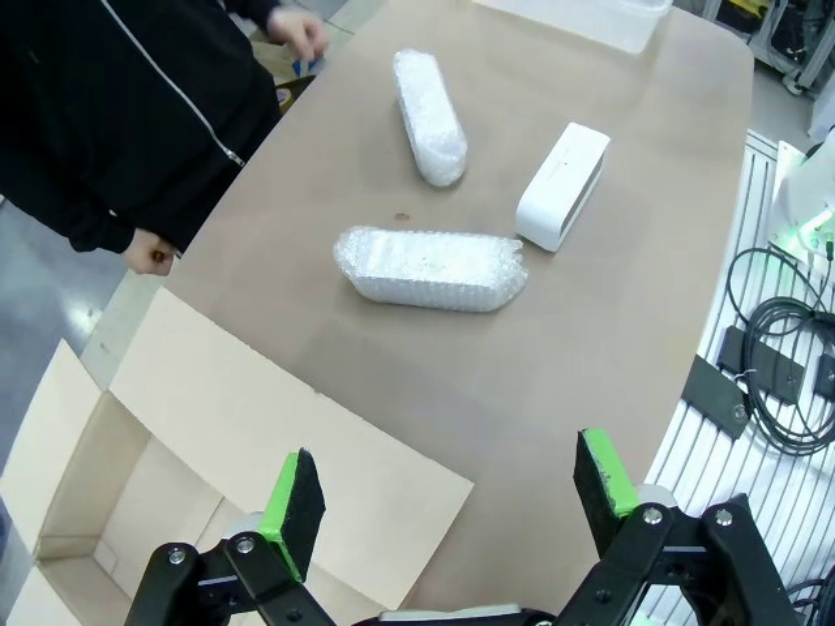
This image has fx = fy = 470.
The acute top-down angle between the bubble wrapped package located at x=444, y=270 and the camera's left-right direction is 6°.
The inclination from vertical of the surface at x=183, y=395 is 86°.
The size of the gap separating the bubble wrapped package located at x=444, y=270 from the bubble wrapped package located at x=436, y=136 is 0.093 metres.
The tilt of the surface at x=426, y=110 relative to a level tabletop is 2°.
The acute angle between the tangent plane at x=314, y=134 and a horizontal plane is 0°.
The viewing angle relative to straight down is 20°.
